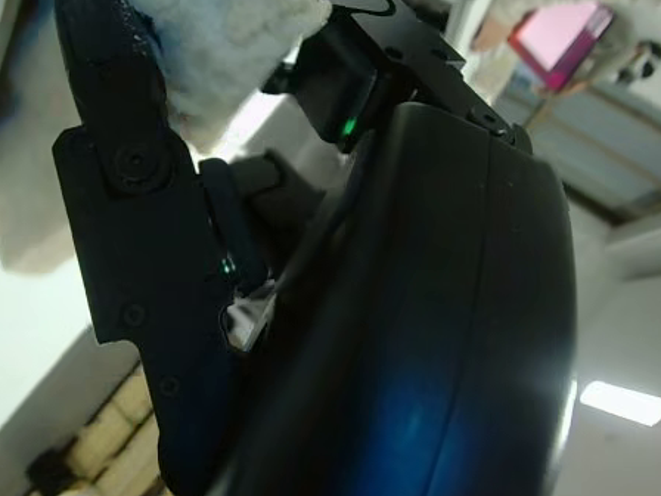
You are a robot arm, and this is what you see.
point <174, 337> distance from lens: 2.7 inches
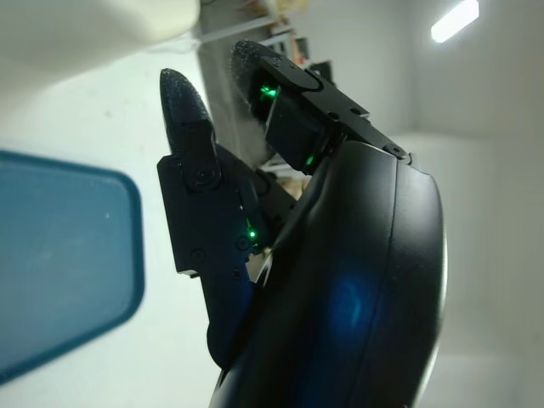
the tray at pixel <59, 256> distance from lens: 8.3 inches
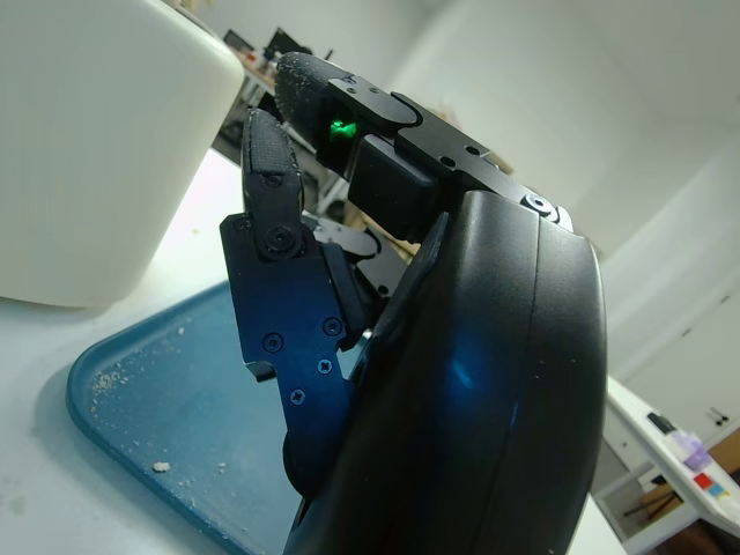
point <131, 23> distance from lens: 4.5 inches
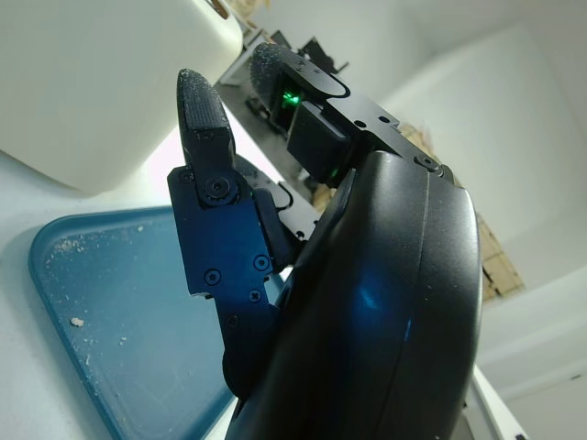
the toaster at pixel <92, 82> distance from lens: 5.5 inches
